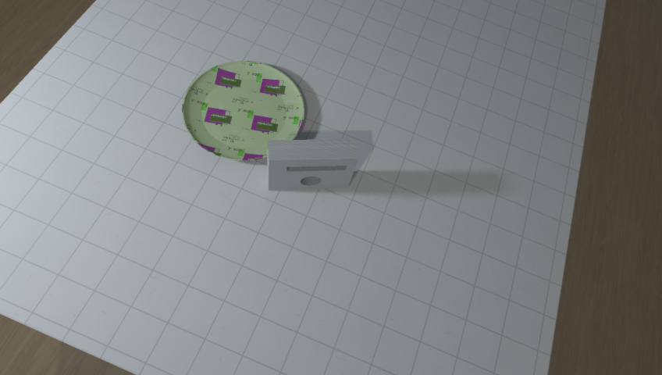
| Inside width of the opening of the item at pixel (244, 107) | 186 millimetres |
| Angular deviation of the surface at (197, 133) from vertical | 69 deg |
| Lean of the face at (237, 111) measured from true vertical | 90 deg |
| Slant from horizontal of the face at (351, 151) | 0 deg |
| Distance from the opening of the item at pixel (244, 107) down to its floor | 11 millimetres |
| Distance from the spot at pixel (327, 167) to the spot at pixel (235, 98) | 213 millimetres |
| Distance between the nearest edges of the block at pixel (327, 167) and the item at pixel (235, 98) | 18 millimetres |
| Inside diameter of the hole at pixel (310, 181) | 30 millimetres |
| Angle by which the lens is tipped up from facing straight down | 27 deg |
